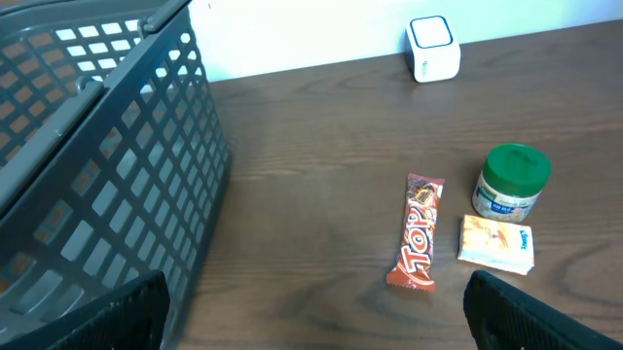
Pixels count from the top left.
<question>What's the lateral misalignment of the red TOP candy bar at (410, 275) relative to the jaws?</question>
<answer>11.1 cm to the right.</answer>
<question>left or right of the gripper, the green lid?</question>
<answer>Right.</answer>
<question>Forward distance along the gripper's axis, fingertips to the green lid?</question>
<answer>~25.5 cm.</answer>
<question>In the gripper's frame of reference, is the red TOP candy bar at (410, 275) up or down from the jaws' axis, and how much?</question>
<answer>19.1 cm down.</answer>
